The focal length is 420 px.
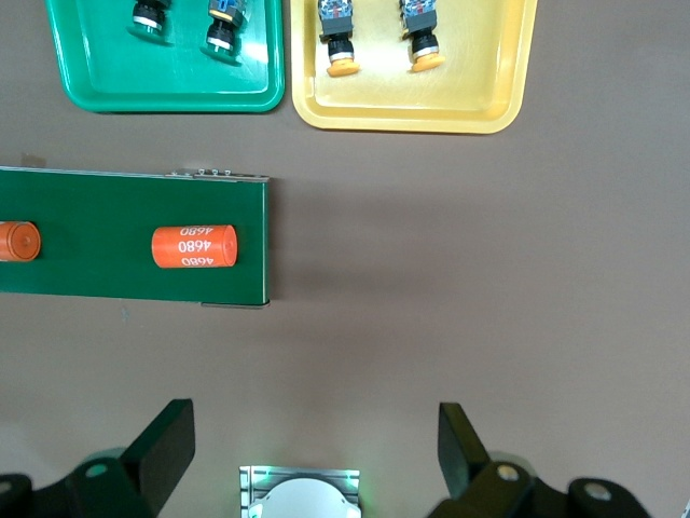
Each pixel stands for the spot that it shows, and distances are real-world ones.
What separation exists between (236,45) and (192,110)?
0.091m

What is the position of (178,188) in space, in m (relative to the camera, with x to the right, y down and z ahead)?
(-0.190, -0.081, 0.466)

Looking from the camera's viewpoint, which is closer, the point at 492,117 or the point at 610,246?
the point at 492,117

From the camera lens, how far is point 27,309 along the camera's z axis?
58.7 cm

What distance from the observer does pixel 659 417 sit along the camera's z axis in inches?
25.76

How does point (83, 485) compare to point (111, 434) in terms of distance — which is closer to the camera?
point (83, 485)

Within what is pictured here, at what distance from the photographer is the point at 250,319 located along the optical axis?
1.954ft

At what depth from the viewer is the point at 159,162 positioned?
524 mm

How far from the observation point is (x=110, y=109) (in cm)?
48.4

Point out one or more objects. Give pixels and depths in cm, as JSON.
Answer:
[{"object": "green tray", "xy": [162, 93], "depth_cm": 49.6}, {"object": "yellow tray", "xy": [409, 103], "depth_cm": 50.3}]

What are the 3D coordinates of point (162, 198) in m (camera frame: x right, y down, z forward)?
(-0.210, -0.071, 0.469)

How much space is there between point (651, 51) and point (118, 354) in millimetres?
806

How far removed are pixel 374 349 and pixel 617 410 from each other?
15.79 inches

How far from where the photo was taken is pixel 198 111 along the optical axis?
1.658 feet

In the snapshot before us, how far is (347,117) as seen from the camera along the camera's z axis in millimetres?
488

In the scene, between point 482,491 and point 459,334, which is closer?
point 482,491

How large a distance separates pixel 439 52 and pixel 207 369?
1.750 feet

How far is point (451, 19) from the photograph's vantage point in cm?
47.5
